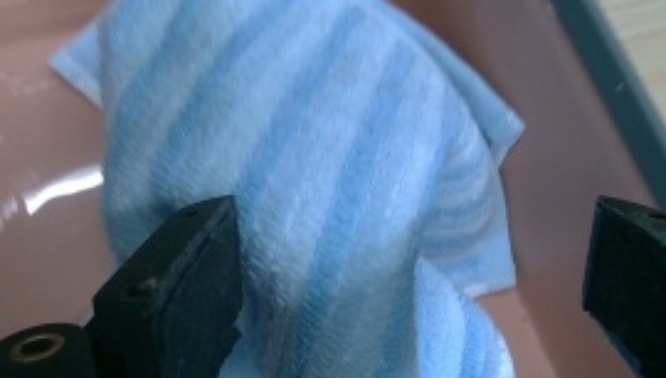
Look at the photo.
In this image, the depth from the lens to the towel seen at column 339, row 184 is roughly 13.0 cm.
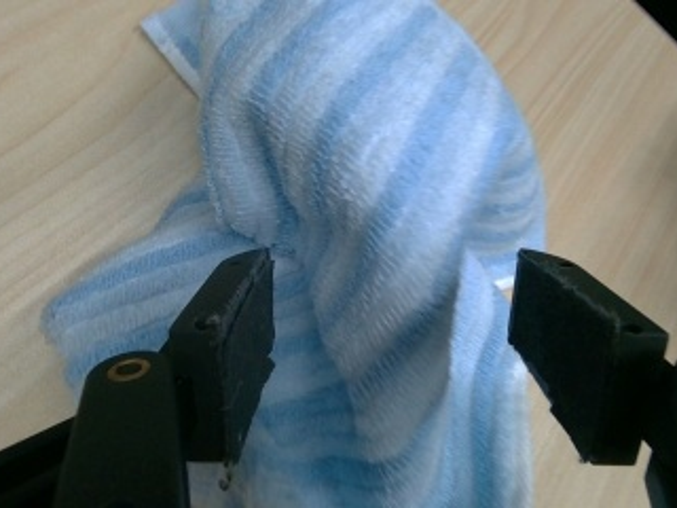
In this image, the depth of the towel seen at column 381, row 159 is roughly 11.2 cm.
